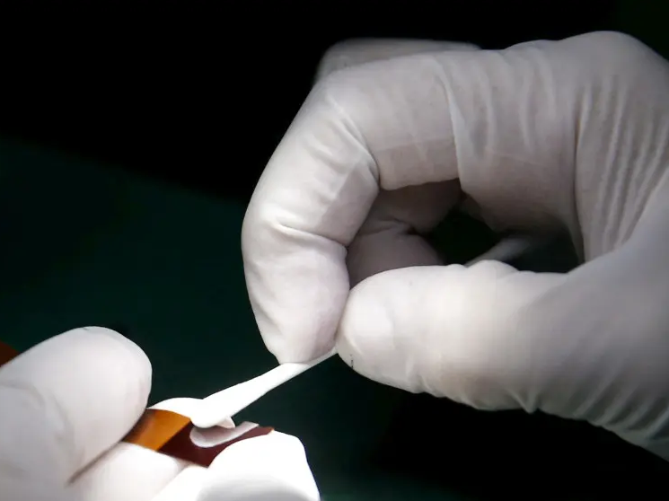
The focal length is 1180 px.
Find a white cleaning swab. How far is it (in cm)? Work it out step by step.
Pixel: (286, 373)
Edge pixels: (194, 422), (538, 237)
Size in pixels = sqrt((538 - 194)**2 + (422 - 237)**2) = 391 px
Actual size ~ 7.3 cm
Distance = focal length * actual size / size in pixels = 1180 * 7.3 / 391 = 22.0 cm
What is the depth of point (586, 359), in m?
0.203
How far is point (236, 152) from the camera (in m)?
0.277
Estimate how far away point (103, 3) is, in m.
0.249
